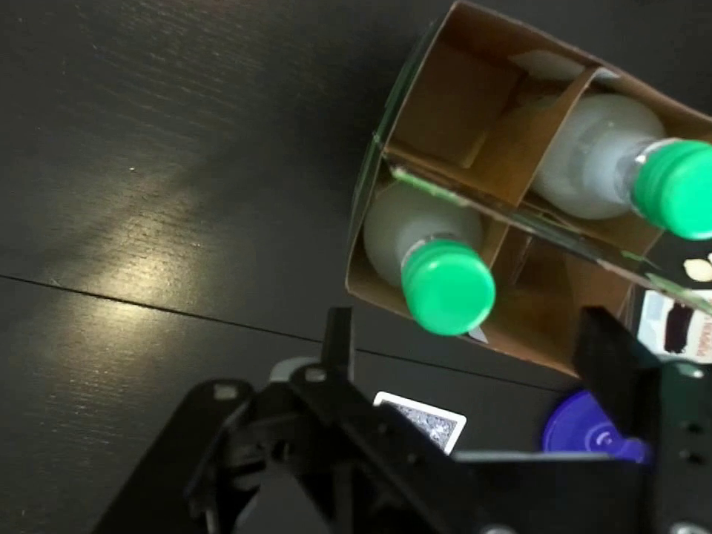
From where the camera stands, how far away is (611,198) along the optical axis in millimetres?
193

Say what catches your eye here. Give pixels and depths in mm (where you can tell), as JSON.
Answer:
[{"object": "box", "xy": [458, 96], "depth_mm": 284}, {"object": "purple lid", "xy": [581, 423], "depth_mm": 359}, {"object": "playing card", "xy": [421, 418]}]

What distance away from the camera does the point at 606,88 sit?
201mm

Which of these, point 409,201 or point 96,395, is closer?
point 409,201

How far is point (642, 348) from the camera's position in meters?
0.131

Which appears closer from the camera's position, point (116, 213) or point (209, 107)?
point (209, 107)

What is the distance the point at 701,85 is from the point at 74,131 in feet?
1.118

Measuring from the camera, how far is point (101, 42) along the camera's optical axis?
285 mm

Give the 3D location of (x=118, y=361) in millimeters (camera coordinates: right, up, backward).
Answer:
(-151, -60, -350)

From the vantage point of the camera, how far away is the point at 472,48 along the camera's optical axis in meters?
0.251

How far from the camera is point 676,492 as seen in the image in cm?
7.5

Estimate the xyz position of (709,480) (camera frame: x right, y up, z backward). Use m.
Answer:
(0.052, -0.031, -0.078)

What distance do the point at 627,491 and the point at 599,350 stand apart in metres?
0.068

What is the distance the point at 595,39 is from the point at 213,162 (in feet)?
0.704

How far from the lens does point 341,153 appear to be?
30.4 centimetres

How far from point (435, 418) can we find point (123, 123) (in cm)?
26.3

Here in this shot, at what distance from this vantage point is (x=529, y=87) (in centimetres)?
26.3

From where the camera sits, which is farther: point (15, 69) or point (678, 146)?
point (15, 69)
